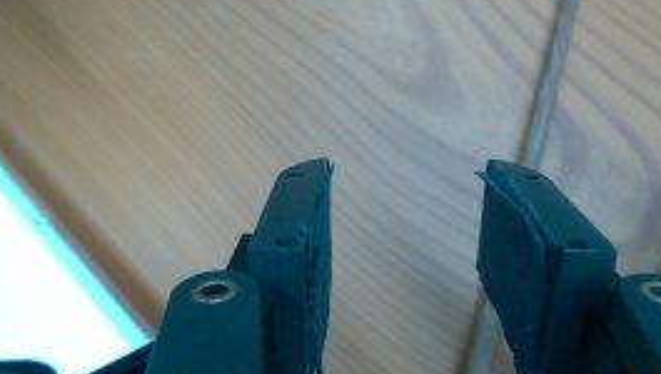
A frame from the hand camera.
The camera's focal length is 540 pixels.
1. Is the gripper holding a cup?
No, it isn't.
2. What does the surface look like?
It is a light brown surface with visible wood grain.
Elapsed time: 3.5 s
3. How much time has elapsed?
3.5 s
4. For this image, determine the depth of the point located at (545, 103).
18.1 cm
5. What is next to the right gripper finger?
A thin grey rod-like strip runs next to and behind the right finger.
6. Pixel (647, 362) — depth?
6.0 cm
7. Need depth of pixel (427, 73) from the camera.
18.7 cm
